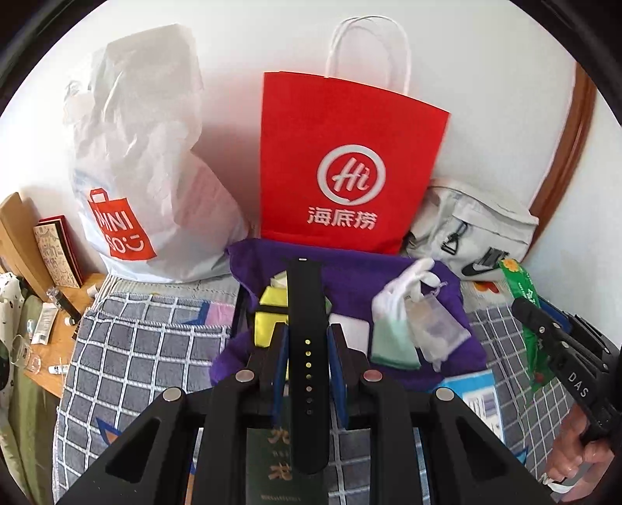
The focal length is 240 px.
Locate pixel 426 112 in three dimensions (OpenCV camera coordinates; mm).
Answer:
(142, -187, 212)

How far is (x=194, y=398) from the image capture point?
0.232 feet

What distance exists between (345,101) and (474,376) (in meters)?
0.35

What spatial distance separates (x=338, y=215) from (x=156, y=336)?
0.30m

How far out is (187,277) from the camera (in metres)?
0.30

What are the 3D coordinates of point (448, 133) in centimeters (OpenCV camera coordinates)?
(26.1, -25.2, 33.2)

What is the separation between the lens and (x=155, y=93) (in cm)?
12.9

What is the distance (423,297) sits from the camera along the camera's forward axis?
0.35 metres

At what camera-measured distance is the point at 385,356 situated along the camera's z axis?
276 mm

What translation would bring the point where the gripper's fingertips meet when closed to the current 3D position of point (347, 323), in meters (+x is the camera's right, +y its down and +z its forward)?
(0.048, 0.029, 0.148)

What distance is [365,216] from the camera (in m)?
0.32

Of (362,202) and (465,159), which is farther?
(465,159)

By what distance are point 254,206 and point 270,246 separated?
11.3 cm

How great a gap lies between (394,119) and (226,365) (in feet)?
1.05

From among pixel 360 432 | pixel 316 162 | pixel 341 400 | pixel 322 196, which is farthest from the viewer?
pixel 322 196

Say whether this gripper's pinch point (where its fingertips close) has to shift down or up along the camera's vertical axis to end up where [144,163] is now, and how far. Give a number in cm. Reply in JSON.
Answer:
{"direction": "up", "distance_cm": 13.1}

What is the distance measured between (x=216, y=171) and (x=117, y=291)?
256mm

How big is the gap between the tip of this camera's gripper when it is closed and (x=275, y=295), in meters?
0.14

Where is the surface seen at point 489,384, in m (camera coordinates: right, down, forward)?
(0.223, 0.141, 0.203)

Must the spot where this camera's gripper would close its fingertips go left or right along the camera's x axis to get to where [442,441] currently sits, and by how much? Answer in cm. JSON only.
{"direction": "right", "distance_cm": 4.0}

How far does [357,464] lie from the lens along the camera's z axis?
190 millimetres

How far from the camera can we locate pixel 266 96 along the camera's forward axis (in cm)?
20.2

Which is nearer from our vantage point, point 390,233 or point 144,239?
point 144,239

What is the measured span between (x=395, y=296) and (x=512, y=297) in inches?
14.88

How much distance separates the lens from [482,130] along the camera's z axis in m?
0.32

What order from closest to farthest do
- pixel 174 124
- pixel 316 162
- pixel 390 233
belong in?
pixel 174 124, pixel 316 162, pixel 390 233

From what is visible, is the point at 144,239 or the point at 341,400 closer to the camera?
the point at 341,400
